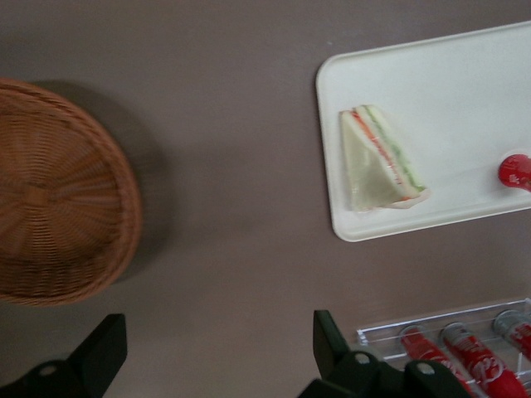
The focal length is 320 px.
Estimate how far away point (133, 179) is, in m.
0.40
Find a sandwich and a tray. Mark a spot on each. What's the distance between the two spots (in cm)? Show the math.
Sandwich: pixel (377, 162), depth: about 44.1 cm
Tray: pixel (448, 92), depth: about 43.7 cm
Gap across the image: about 13.5 cm
Depth gap = 44.1 - 43.7 = 0.4 cm
Total distance = sqrt(gap across the image^2 + depth gap^2) = sqrt(13.5^2 + 0.4^2) = 13.5 cm
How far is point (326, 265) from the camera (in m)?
0.51
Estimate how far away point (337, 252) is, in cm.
50.1
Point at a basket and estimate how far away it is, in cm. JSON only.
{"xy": [50, 191], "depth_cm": 43.1}
